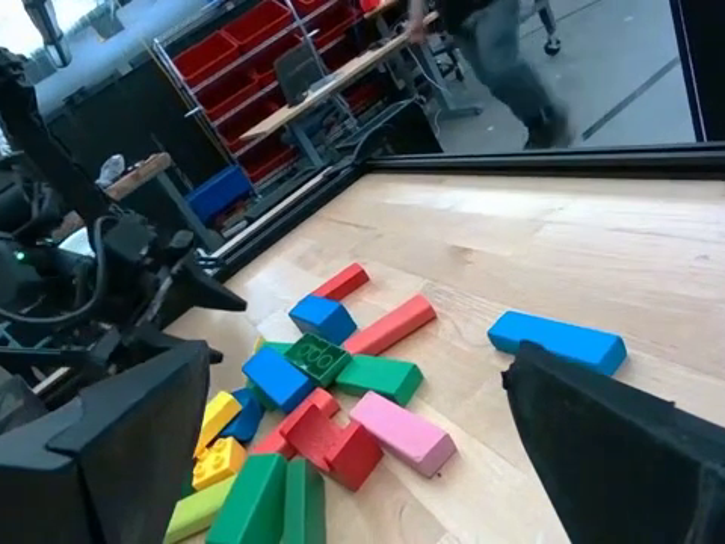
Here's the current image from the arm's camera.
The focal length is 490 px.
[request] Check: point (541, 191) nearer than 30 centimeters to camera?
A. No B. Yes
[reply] A
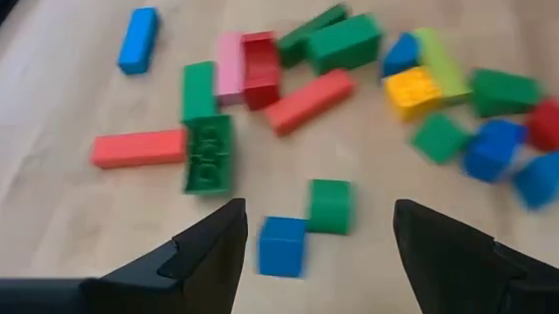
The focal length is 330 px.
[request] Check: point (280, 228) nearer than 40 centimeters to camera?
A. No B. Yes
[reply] B
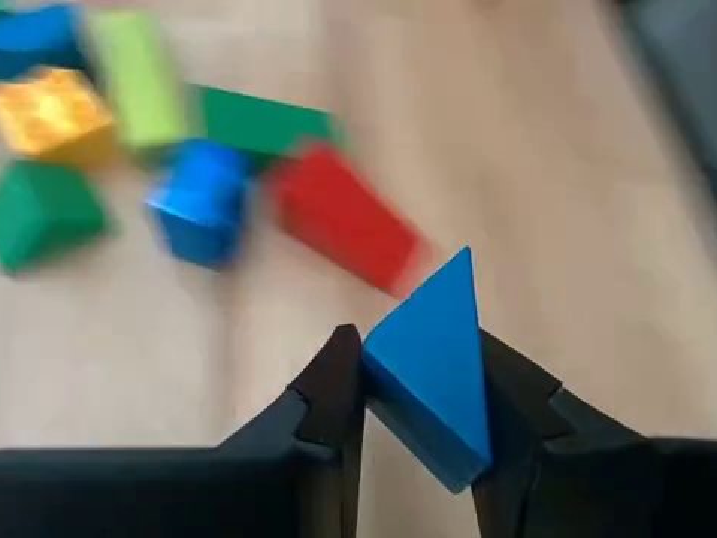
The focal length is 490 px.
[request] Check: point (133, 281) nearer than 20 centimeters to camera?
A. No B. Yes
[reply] B
